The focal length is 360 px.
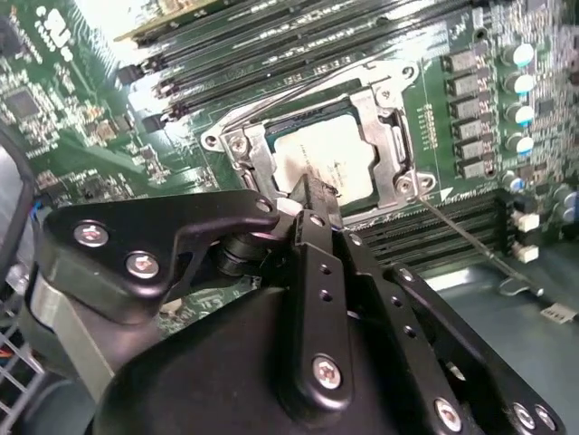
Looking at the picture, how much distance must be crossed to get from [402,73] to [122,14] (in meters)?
0.120

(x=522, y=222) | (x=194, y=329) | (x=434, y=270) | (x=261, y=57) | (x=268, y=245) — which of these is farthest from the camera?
(x=434, y=270)

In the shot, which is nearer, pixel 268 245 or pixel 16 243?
pixel 268 245

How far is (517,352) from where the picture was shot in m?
0.164

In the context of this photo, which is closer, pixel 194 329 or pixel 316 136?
pixel 194 329

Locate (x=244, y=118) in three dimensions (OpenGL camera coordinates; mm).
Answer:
(-20, 45, -164)

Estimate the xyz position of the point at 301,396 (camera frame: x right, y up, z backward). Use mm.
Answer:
(2, -29, -58)

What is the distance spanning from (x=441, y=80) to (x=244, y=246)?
12.0 centimetres

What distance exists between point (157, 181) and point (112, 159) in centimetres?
2.4

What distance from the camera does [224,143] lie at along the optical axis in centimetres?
16.9

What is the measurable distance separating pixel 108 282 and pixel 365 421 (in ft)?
0.174

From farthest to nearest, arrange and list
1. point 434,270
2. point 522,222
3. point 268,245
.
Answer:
1. point 434,270
2. point 522,222
3. point 268,245

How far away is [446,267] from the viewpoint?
0.210m

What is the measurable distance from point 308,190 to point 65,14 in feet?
0.404

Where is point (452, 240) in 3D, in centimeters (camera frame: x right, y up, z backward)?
(9.2, -1.4, -19.9)

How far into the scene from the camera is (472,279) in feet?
0.685

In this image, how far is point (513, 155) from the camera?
0.178 meters

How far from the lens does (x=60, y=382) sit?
24.5cm

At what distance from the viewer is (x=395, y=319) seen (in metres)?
0.087

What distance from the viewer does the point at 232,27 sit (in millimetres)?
146

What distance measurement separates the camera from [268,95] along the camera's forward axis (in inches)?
6.31

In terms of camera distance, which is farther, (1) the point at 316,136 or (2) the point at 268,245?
(1) the point at 316,136

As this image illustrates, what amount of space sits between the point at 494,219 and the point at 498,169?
2.7cm
